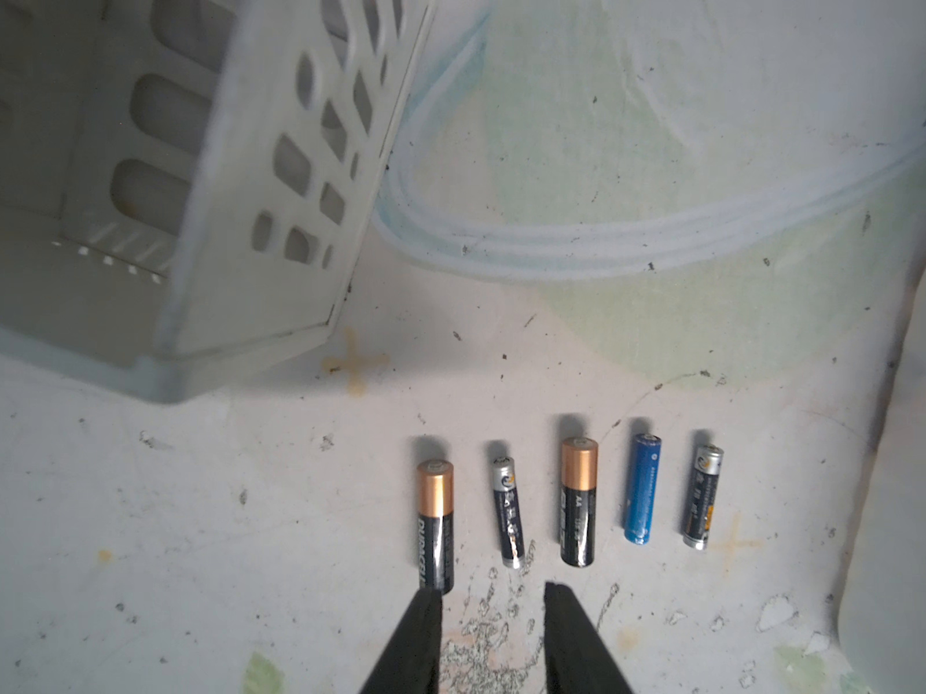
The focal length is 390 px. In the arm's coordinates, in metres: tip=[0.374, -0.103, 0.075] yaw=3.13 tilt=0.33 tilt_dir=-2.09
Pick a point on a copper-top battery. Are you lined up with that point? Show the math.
Copper-top battery: at (433, 471)
Spot straight below the gripper: (469, 468)
Offset right in the image ≈ -0.015 m
Offset up in the image ≈ 0.004 m
Image right, in the arm's axes = (cos(yaw), sin(yaw)) = (cos(3.13), sin(3.13)) = (-1.000, 0.012)
Image up, in the arm's axes = (-sin(yaw), cos(yaw)) = (-0.012, -1.000)
Move = offset right · image right + offset up · image up = -0.015 · (-1.000, 0.012) + 0.004 · (-0.012, -1.000) = (0.015, -0.004) m
New position = tip + move = (0.374, -0.103) + (0.015, -0.004) = (0.389, -0.107) m
Length of the move = √(0.015² + (-0.004)²) = 0.016 m
Lined up (within 0.02 m)? 0.016 < 0.02, so yes
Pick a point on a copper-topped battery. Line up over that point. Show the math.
Copper-topped battery: at (580, 449)
Spot straight below the gripper: (469, 468)
Offset right in the image ≈ 0.041 m
Offset up in the image ≈ 0.009 m
Image right, in the arm's axes = (cos(yaw), sin(yaw)) = (cos(3.13), sin(3.13)) = (-1.000, 0.012)
Image up, in the arm's axes = (-sin(yaw), cos(yaw)) = (-0.012, -1.000)
Move = offset right · image right + offset up · image up = 0.041 · (-1.000, 0.012) + 0.009 · (-0.012, -1.000) = (-0.041, -0.009) m
New position = tip + move = (0.374, -0.103) + (-0.041, -0.009) = (0.333, -0.112) m
Length of the move = √((-0.041)² + (-0.009)²) = 0.042 m
Lined up before moving (within 0.02 m)? 0.042 ≥ 0.02, so no
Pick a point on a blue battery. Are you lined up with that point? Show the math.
Blue battery: at (645, 444)
Spot straight below the gripper: (469, 468)
Offset right in the image ≈ 0.069 m
Offset up in the image ≈ 0.009 m
Image right, in the arm's axes = (cos(yaw), sin(yaw)) = (cos(3.13), sin(3.13)) = (-1.000, 0.012)
Image up, in the arm's axes = (-sin(yaw), cos(yaw)) = (-0.012, -1.000)
Move = offset right · image right + offset up · image up = 0.069 · (-1.000, 0.012) + 0.009 · (-0.012, -1.000) = (-0.069, -0.008) m
New position = tip + move = (0.374, -0.103) + (-0.069, -0.008) = (0.305, -0.111) m
Length of the move = √((-0.069)² + (-0.008)²) = 0.069 m
Lined up (within 0.02 m)? 0.069 ≥ 0.02, so no
